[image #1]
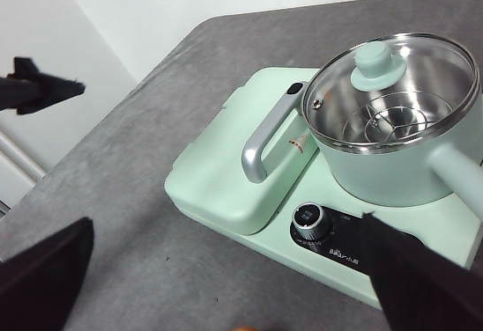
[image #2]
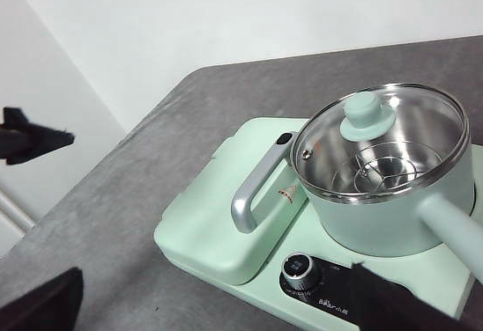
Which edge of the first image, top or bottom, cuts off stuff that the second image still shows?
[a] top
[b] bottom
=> a
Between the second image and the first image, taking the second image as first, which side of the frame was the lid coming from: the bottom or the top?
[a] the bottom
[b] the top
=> a
